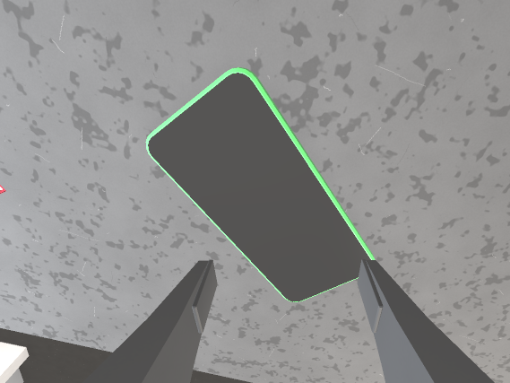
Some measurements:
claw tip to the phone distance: 6.4 cm
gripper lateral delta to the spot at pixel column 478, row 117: right: 10.1 cm
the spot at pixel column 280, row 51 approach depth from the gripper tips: 6.8 cm
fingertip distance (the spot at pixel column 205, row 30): 11.7 cm
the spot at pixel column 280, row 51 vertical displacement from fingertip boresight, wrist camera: up: 7.7 cm
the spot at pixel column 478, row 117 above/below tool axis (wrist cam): up: 4.7 cm
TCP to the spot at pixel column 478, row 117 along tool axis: 6.4 cm
